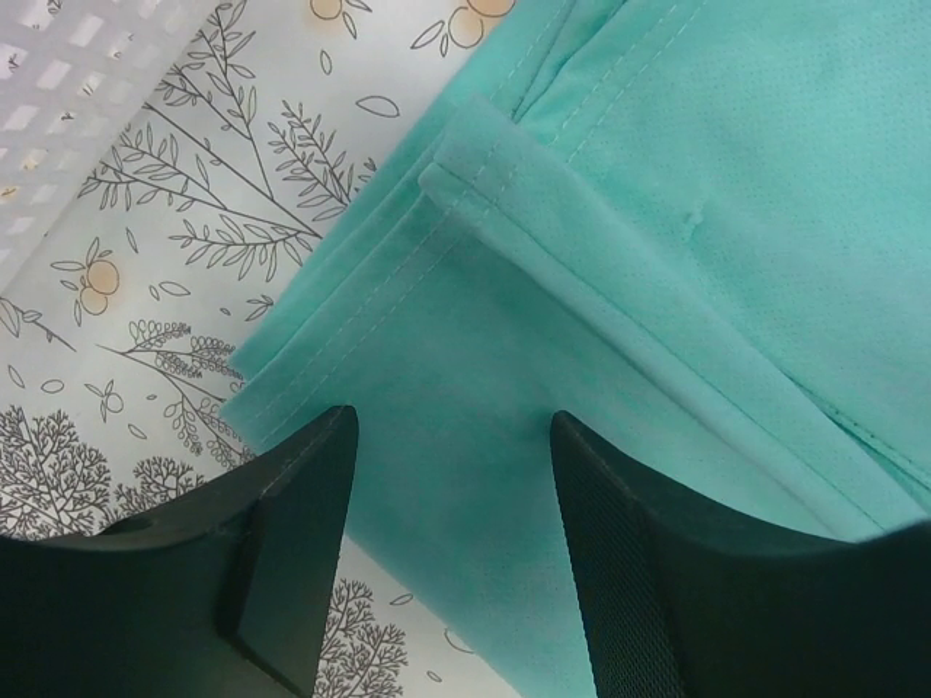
Query: lateral offset of the cloth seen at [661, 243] from the end effector's fingertips. Use inches.
Result: 2 inches right
Query: From this vantage point, how far off is the cloth (inches)?
Result: 6 inches
